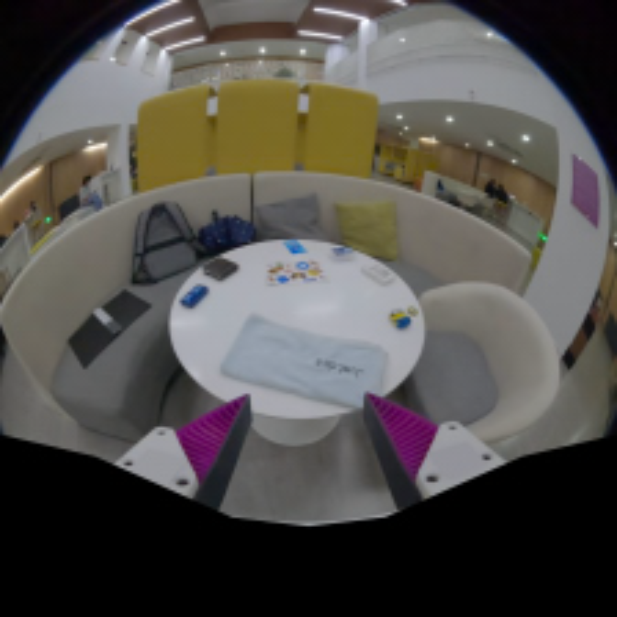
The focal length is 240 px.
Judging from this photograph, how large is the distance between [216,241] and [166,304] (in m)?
0.515

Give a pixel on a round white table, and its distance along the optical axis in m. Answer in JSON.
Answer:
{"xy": [216, 312], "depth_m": 0.684}

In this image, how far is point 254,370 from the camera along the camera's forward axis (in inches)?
20.97

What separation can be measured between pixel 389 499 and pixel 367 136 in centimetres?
231.1

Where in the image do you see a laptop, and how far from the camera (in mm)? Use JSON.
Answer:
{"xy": [111, 329], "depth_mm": 839}

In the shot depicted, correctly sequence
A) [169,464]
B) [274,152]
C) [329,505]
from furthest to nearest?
[274,152] → [329,505] → [169,464]

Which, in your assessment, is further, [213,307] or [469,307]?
[469,307]

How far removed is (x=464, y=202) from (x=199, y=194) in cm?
611.1

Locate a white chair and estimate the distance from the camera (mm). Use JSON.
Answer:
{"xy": [499, 345], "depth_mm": 797}

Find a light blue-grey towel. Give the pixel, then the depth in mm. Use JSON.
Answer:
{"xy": [301, 353], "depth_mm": 581}

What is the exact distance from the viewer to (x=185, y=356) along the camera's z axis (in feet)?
1.800

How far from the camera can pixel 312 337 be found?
2.050ft

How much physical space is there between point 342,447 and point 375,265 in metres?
0.862

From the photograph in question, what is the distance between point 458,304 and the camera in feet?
3.015

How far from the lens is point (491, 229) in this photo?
1059 mm

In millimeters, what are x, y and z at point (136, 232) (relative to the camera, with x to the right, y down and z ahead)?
(-1009, -438, 1086)

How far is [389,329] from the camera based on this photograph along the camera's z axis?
681mm

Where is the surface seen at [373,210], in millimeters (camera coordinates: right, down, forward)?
(424, -638, 1462)

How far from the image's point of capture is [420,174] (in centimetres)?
675.4

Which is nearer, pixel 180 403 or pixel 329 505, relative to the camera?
pixel 329 505

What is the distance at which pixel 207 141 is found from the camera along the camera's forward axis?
1.251 meters
